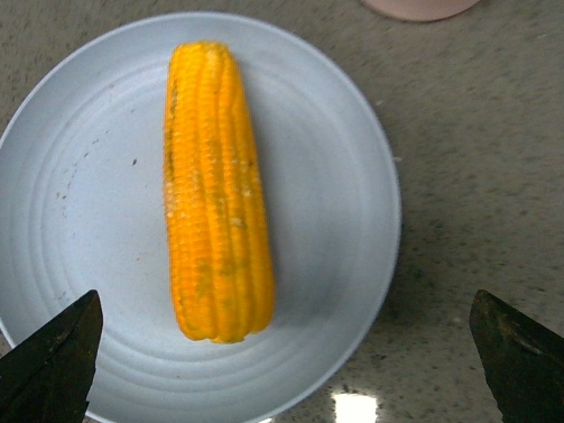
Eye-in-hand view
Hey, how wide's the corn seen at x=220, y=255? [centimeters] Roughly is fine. 5
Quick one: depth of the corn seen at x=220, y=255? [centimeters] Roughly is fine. 20
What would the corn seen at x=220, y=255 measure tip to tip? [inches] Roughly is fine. 6
